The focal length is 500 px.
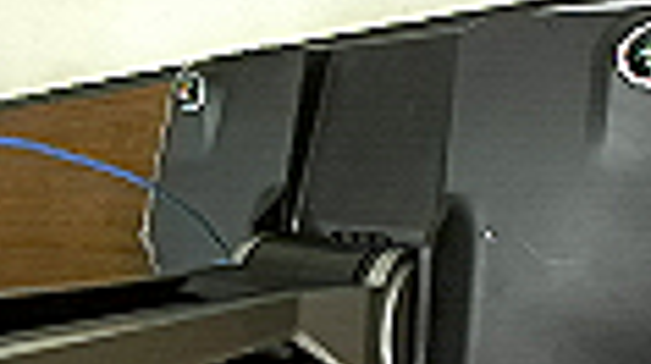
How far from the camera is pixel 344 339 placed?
1.196ft

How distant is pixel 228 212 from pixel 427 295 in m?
0.288

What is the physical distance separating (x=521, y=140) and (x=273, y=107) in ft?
0.983

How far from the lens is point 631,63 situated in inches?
15.77

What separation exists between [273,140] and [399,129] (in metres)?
0.153

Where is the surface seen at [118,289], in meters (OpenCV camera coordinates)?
(-0.120, 0.063, 0.303)

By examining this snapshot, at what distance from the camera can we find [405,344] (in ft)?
1.359

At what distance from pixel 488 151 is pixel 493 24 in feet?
0.422

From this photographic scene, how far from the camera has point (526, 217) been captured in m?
0.429

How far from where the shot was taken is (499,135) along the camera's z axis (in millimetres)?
454

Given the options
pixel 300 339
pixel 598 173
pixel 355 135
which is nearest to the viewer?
pixel 300 339

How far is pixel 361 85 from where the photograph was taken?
1.967ft

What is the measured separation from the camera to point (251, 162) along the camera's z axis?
61.3cm

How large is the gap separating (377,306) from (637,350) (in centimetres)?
20.5

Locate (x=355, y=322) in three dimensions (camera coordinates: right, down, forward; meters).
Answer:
(0.023, 0.106, 0.373)

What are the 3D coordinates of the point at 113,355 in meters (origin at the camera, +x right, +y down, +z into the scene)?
(-0.087, 0.072, 0.212)

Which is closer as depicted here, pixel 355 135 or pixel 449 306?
pixel 449 306

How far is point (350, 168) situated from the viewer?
57.5 centimetres

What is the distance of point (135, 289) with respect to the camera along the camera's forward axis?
323 mm

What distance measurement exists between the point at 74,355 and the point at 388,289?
0.810ft

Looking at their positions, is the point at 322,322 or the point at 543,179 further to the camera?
the point at 543,179

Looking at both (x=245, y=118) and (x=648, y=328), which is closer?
(x=648, y=328)

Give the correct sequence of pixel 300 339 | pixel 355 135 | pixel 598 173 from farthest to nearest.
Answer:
pixel 355 135 > pixel 598 173 > pixel 300 339
